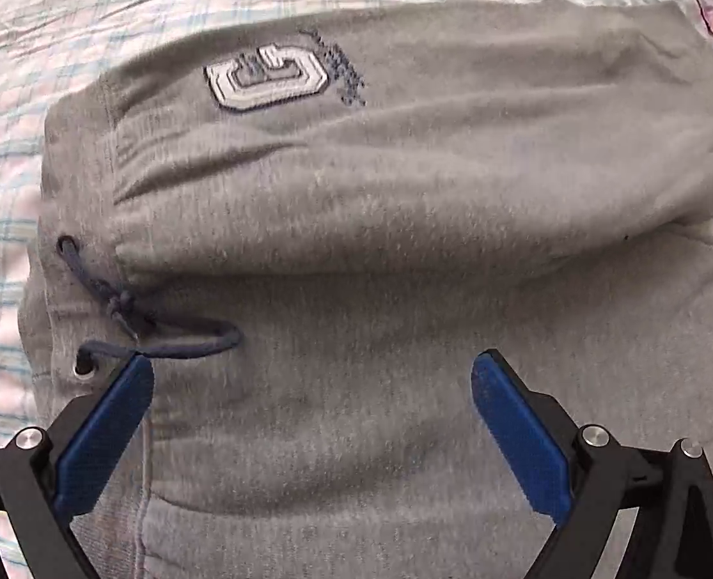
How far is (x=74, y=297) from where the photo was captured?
0.405 feet

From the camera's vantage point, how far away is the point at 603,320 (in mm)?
158

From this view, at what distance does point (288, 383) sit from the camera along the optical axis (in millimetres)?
134

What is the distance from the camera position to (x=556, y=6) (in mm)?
263

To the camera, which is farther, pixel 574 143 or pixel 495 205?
pixel 574 143

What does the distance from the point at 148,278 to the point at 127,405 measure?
5.4cm

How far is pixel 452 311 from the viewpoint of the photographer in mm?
144

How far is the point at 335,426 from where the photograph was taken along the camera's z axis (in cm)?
13.1

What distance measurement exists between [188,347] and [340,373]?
0.182 feet

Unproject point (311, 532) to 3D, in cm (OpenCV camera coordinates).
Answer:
(-1.3, 8.7, 12.1)

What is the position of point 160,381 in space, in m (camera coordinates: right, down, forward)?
(-0.070, 0.035, 0.128)

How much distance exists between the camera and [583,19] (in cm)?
25.6

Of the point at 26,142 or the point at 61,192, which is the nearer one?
the point at 61,192

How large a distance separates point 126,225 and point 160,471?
90mm

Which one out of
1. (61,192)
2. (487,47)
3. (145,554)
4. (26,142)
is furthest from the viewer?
(487,47)

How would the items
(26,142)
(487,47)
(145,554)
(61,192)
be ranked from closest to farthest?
1. (145,554)
2. (61,192)
3. (26,142)
4. (487,47)

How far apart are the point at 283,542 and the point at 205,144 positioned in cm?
15.5

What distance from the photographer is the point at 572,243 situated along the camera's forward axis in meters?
0.140

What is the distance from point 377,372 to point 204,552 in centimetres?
9.1

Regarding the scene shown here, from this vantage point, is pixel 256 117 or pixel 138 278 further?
pixel 256 117

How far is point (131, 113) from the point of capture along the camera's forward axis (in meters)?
0.166

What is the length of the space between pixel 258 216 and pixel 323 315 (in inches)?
1.64

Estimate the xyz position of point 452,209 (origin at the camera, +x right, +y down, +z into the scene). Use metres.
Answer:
(0.034, -0.027, 0.131)
